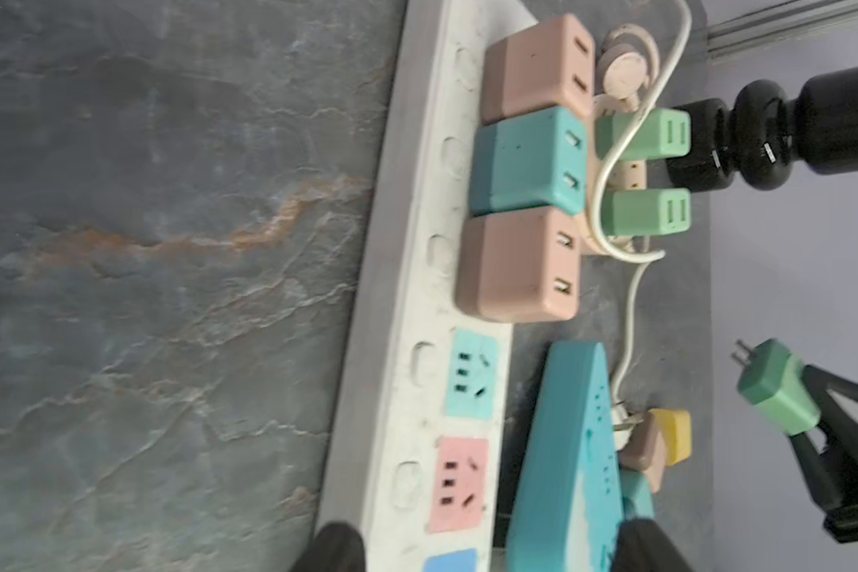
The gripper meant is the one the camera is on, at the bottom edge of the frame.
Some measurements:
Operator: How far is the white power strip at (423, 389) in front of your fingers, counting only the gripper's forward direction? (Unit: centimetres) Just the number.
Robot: 10.0
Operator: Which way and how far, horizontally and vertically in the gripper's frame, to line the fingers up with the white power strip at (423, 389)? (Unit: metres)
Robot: 0.022 to the left, then 0.053 down
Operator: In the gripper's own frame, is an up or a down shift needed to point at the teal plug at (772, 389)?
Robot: down
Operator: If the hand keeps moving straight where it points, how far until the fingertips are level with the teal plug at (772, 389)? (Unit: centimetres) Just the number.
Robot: 21.2
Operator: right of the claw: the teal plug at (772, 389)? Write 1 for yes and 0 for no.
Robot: 1
